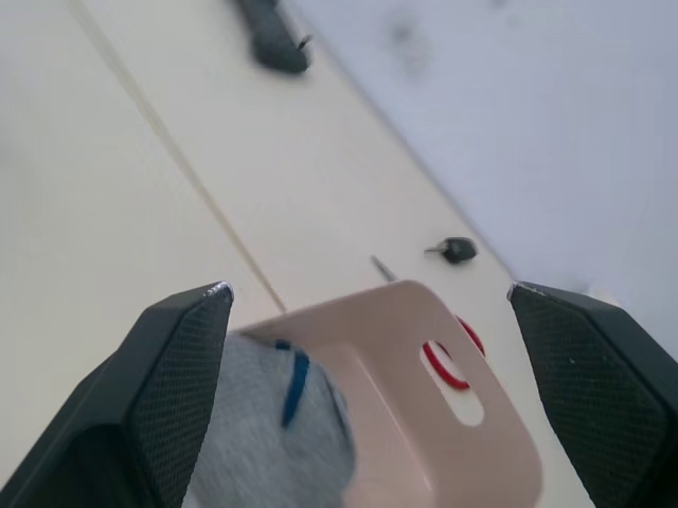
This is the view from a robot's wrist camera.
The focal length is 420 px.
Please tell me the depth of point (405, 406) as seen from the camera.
33 centimetres

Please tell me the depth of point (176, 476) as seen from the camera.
7 centimetres

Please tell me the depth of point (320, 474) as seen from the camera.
21 centimetres

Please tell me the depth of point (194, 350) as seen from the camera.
8 centimetres

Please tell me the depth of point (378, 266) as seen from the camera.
45 centimetres

